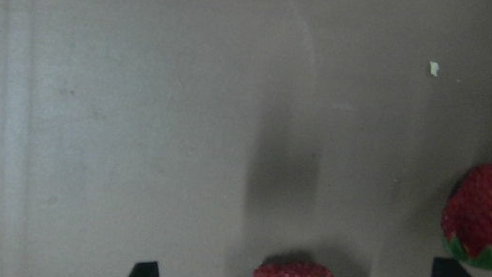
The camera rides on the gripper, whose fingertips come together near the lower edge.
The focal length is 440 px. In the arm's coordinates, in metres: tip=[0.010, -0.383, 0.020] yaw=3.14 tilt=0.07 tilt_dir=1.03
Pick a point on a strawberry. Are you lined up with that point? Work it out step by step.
Strawberry: pixel (486, 219)
Spot straight below the gripper: (291, 238)
Gap right in the image ≈ 0.070 m
Gap up in the image ≈ 0.017 m
Image right, in the arm's axes = (cos(yaw), sin(yaw)) = (cos(3.14), sin(3.14)) = (-1.000, 0.002)
Image up, in the arm's axes = (-sin(yaw), cos(yaw)) = (-0.002, -1.000)
Move = gap right * image right + gap up * image up = 0.070 * (-1.000, 0.002) + 0.017 * (-0.002, -1.000) = (-0.070, -0.017) m
Goal = tip + move = (0.010, -0.383) + (-0.070, -0.017) = (-0.060, -0.400) m
Length of the move = sqrt((-0.070)^2 + (-0.017)^2) = 0.072 m
Lined up (within 0.02 m)? 0.072 >= 0.02, so no
